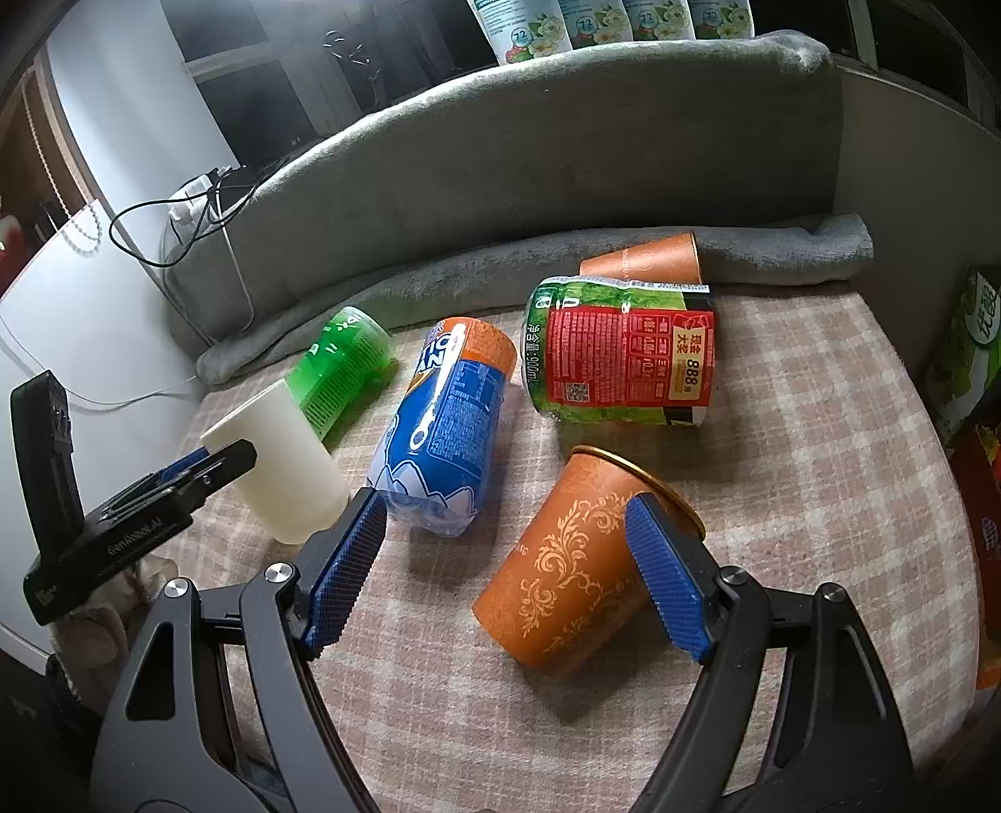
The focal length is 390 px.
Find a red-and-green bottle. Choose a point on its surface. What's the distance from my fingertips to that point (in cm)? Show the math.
Where the fingertips would meet: at (505, 501), depth ≈ 12.9 cm
Red-and-green bottle: at (624, 354), depth ≈ 17.3 cm
Forward = object depth - fingertip depth = 17.3 - 12.9 = 4.4 cm
Right of the fingertips ≈ 5.6 cm
Down from the fingertips ≈ -5.5 cm
Distance = √(forward² + right² + down²) = √(4.4² + 5.6² + (-5.5)²) = 9.0 cm
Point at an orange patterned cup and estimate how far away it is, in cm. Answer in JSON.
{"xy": [580, 562], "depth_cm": 12.7}
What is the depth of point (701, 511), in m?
0.18
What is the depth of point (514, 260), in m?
0.31
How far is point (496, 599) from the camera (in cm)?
13.4
